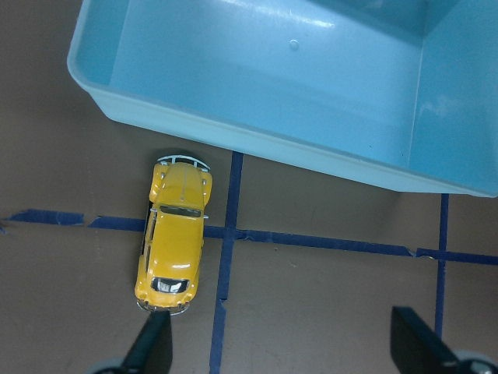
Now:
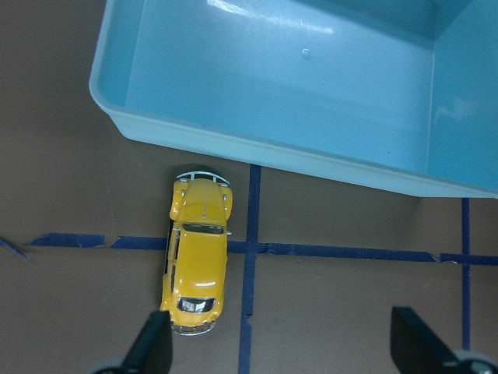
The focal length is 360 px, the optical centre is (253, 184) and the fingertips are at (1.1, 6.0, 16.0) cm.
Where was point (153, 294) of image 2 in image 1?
[130, 274]
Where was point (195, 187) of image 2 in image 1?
[175, 170]
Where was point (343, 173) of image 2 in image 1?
[325, 164]
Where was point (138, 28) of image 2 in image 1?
[126, 10]
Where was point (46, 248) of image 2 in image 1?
[25, 223]
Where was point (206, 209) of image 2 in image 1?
[185, 192]
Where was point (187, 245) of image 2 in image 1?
[163, 227]
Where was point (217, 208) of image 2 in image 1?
[196, 192]
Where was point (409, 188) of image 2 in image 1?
[390, 182]
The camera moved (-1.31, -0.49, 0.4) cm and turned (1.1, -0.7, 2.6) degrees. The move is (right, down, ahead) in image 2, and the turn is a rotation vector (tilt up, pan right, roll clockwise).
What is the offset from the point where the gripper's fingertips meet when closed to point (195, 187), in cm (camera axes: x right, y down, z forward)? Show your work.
Match in image 1: (175, 170)
Lens distortion: small
Without the rotation = (175, 170) rotated by (-1.1, 0.7, -2.6) degrees = (179, 180)
Shift in x = 179 − 195 = -16 px
Pixels from centre = 179 − 253 = -74 px
Depth = (focal length × move right − pixels from centre × move ahead) ÷ shift = (360 × (-1.31) − (-74) × 0.4) ÷ (-16) = (-471.6 − (-29.6)) ÷ (-16) = -442 ÷ (-16) = 27.6 cm
Right of the camera = (x − centre x) × depth ÷ focal length = (195 − 253) × 27.6 ÷ 360 = -4.4 cm
Down from the camera = (y − centre y) × depth ÷ focal length = (187 − 184) × 27.6 ÷ 360 = 0.2 cm
Offset = (right, down, depth) − fingertips = (-4.4, 0.2, 27.6) − (1.1, 6.0, 16.0) = (-5.5, -5.8, 11.6) cm
Is that point where the fingertips would close? no
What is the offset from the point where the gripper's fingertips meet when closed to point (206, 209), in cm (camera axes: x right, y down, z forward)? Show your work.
Match in image 1: (185, 192)
Lens distortion: small
Without the rotation = (185, 192) rotated by (-1.1, 0.7, -2.6) degrees = (190, 202)
Shift in x = 190 − 206 = -16 px
Pixels from centre = 190 − 253 = -63 px
Depth = (focal length × move right − pixels from centre × move ahead) ÷ shift = (360 × (-1.31) − (-63) × 0.4) ÷ (-16) = (-471.6 − (-25.2)) ÷ (-16) = -446.4 ÷ (-16) = 27.9 cm
Right of the camera = (x − centre x) × depth ÷ focal length = (206 − 253) × 27.9 ÷ 360 = -3.6 cm
Down from the camera = (y − centre y) × depth ÷ focal length = (209 − 184) × 27.9 ÷ 360 = 1.9 cm
Offset = (right, down, depth) − fingertips = (-3.6, 1.9, 27.9) − (1.1, 6.0, 16.0) = (-4.7, -4.1, 11.9) cm
Is that point where the fingertips would close? no
